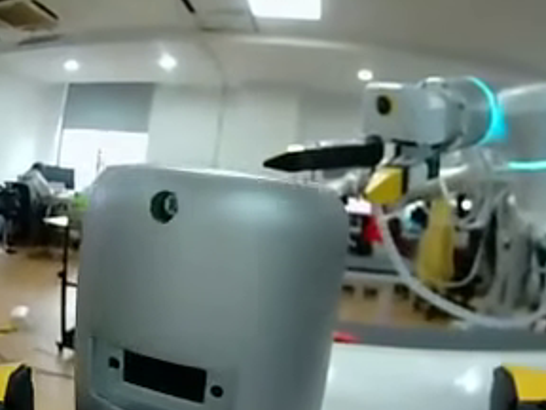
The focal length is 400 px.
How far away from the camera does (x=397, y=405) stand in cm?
36.2

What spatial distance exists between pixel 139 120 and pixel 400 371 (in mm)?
5125

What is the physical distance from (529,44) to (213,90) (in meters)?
3.78

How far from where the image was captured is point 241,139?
5.00m

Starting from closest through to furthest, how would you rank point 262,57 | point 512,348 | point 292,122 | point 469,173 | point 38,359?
point 512,348 < point 469,173 < point 38,359 < point 262,57 < point 292,122

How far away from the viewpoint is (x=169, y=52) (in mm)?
4181

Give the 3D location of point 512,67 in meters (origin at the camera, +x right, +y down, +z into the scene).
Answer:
(2.615, -1.482, 3.626)

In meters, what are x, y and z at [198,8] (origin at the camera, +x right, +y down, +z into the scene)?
(-0.680, -1.792, 3.317)

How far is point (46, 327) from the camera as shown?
2.21 meters

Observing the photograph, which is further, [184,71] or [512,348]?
[184,71]

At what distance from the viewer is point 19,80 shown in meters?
4.47

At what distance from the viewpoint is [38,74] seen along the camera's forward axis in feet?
15.47

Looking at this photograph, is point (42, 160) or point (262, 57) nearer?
point (262, 57)

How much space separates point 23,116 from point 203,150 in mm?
2605

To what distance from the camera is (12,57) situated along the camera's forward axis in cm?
406.7

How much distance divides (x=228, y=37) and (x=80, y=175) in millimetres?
2828

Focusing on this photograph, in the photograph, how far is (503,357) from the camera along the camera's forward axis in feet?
1.64

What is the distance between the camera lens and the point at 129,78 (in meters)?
5.02

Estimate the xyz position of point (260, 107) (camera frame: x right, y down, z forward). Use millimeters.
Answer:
(-155, -1240, 5005)

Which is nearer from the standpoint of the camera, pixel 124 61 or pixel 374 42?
pixel 374 42

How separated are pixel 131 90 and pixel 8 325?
3761mm

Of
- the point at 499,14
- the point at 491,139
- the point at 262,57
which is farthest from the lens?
the point at 262,57

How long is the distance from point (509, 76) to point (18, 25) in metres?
5.50
